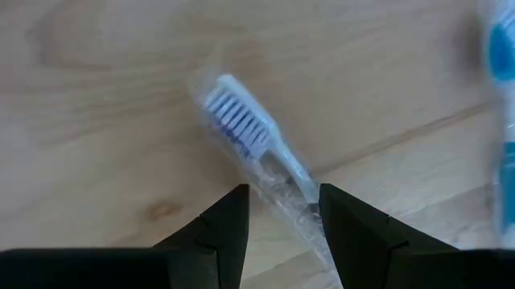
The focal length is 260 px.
**Question:** Straight-line distance, gripper fingertips to the wrapped toothbrush at x=256, y=161 (inches)? Tell me briefly.
**Answer:** 0.7 inches in a straight line.

